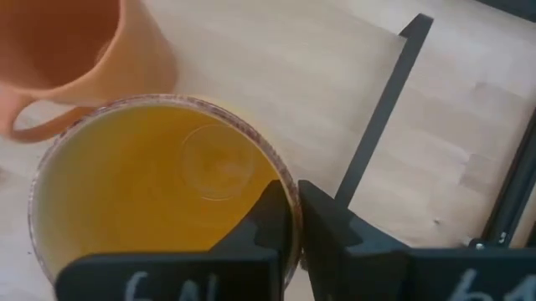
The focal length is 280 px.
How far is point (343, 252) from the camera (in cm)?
6.1
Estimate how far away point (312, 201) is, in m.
0.09
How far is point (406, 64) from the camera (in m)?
0.19
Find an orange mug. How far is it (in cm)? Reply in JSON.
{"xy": [86, 53], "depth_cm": 22.0}
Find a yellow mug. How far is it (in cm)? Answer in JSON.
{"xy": [157, 171], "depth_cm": 13.9}
